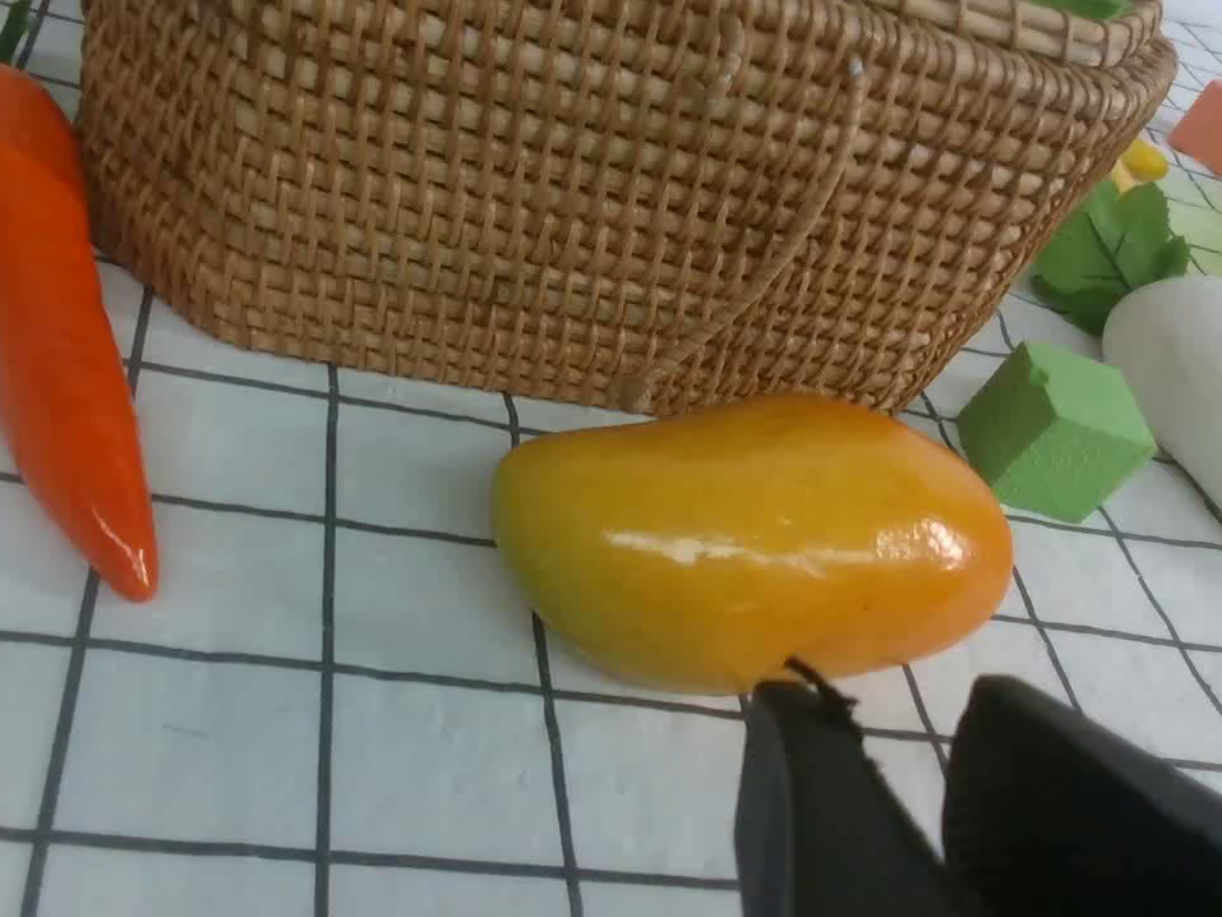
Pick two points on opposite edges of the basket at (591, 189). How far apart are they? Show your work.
Physical span ≈ 24.5 cm
Edge pixels: (92, 206), (1071, 206)
Span in pixels = 1071 - 92 = 979 px
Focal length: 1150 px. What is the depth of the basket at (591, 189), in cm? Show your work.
Distance from the camera = focal length · physical span / span in pixels = 1150 · 24.5 / 979 = 28.8 cm
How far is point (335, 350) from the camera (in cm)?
30.5
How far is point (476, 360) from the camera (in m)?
0.308
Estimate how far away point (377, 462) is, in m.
0.293
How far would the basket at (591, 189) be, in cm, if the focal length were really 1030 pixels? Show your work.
Distance from the camera = focal length · physical span / span in pixels = 1030 · 24.5 / 979 = 25.8 cm
